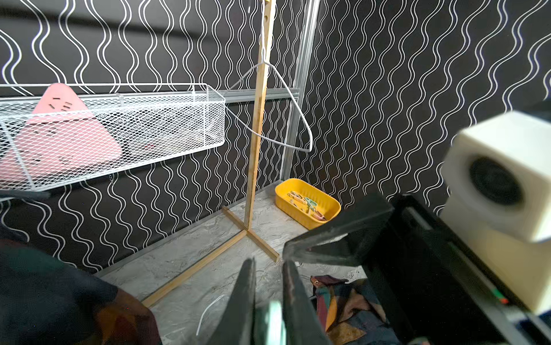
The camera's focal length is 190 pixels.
(1) What's the distance to point column 406, row 149 from the camera position in cm? Roughly is fine.
Solution: 60
(2) Which of these is closer to the viewer: point column 358, row 130 or point column 213, row 13?
Solution: point column 213, row 13
(3) point column 389, row 148 or point column 163, row 308 nearer to camera
Solution: point column 163, row 308
(4) what is distance of point column 137, row 158 to the camera
I need it in cm. Roughly is fine.
Solution: 35
